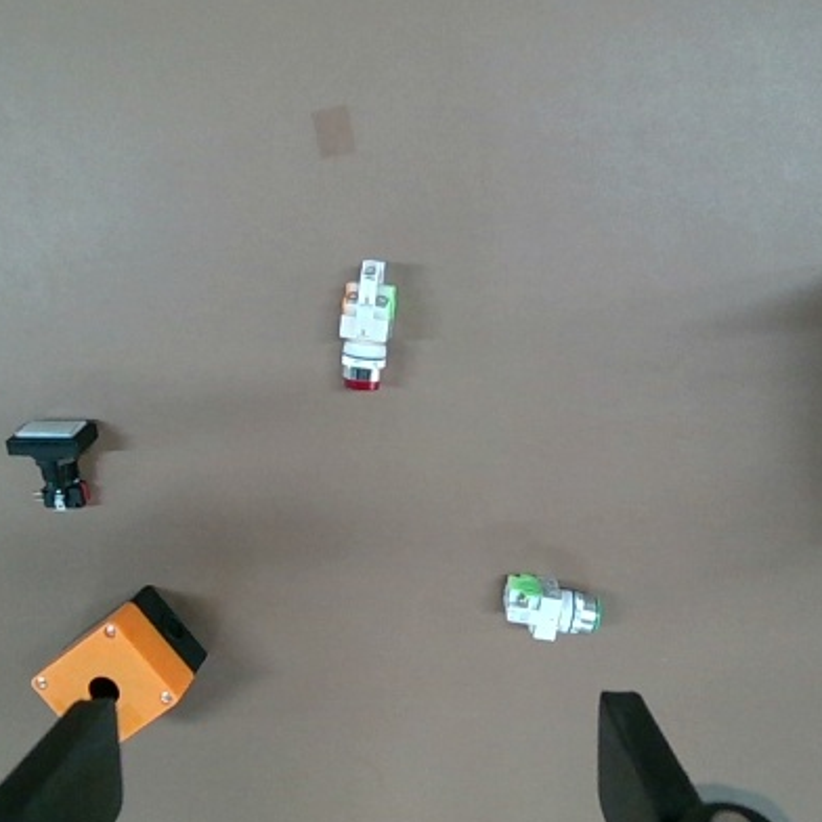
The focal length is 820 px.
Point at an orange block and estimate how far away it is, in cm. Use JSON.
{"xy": [137, 659], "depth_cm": 53.2}
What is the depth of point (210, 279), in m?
0.549
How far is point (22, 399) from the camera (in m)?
0.575
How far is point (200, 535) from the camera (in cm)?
58.7
